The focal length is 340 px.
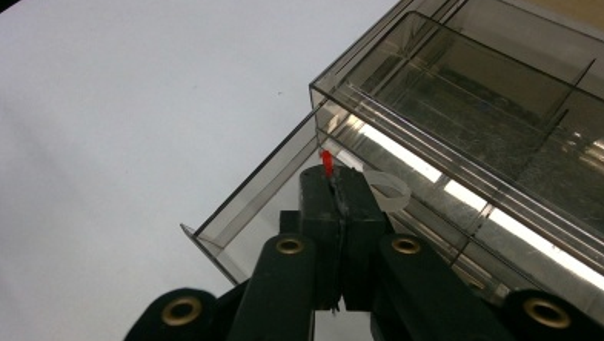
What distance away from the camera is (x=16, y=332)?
205 millimetres

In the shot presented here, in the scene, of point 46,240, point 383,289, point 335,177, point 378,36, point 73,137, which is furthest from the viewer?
point 73,137

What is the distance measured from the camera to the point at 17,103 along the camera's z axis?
0.965 feet

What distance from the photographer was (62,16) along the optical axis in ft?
1.123

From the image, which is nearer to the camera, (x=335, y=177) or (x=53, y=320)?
(x=335, y=177)

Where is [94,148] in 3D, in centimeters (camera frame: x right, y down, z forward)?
(-16.4, -1.8, 26.1)

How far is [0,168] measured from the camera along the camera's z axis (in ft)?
0.869

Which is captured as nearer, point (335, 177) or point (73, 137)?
point (335, 177)

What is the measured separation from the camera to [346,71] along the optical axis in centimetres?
13.0

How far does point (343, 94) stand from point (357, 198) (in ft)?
0.176

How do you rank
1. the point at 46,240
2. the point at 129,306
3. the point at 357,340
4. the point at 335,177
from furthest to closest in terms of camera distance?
the point at 46,240 → the point at 129,306 → the point at 357,340 → the point at 335,177

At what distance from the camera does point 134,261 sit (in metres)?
0.216

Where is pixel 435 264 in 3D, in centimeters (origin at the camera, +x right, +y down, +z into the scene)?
(2.6, 1.8, 6.5)

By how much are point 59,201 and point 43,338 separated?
93 mm

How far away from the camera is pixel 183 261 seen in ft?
0.694

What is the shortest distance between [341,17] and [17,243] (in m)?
0.304

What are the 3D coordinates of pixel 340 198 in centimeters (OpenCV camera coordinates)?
(1.0, 0.7, 8.7)

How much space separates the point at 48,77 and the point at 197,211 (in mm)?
213

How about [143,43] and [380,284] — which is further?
[143,43]

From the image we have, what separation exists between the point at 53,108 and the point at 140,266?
17.6cm

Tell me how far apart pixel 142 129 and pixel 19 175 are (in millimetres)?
102

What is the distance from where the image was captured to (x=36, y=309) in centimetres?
21.0

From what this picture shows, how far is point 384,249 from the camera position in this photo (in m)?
0.069
